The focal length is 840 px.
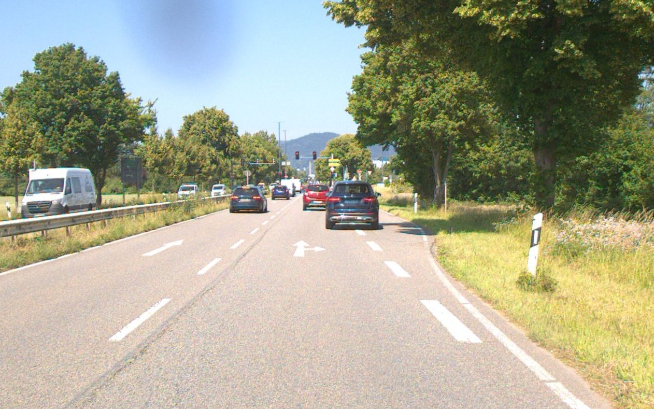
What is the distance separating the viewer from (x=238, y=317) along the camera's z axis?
31.8 ft

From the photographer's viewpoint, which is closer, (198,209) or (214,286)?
(214,286)

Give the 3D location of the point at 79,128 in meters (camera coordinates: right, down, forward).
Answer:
(-19.92, -5.85, 67.32)

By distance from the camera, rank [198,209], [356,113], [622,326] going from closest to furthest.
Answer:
[622,326]
[198,209]
[356,113]

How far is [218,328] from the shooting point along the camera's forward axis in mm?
9009

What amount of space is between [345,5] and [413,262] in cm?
1297

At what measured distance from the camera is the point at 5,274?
47.9 feet

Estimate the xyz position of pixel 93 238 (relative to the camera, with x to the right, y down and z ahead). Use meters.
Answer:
(-6.01, 0.83, 21.56)

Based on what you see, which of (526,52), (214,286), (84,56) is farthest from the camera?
(84,56)

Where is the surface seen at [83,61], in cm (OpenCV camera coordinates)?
(-2015, -1125, 6926)

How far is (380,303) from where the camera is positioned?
1095 cm

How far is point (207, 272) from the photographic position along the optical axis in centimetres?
1484

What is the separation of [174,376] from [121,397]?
2.63 ft

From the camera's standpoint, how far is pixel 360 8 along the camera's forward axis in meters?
23.0

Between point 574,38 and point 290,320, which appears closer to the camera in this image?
point 290,320

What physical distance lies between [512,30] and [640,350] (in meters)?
15.1

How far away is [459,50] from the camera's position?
2780cm

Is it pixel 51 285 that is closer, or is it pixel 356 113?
pixel 51 285

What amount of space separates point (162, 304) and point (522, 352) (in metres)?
4.95

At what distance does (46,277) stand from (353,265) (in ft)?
18.7

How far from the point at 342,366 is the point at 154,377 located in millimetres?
1569

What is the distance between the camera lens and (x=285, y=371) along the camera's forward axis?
6.96 metres

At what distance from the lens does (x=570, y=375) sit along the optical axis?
6.96 meters
